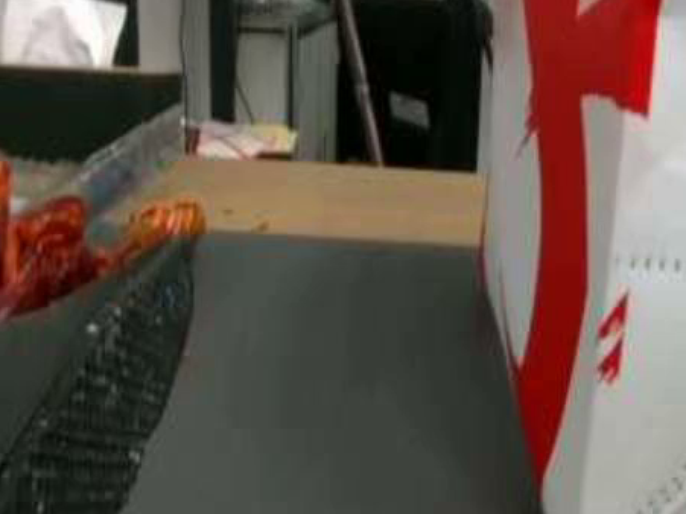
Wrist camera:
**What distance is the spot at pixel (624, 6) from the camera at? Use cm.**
21.3 cm

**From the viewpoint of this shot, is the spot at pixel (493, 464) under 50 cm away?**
yes

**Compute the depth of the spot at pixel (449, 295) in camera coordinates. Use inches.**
20.3 in

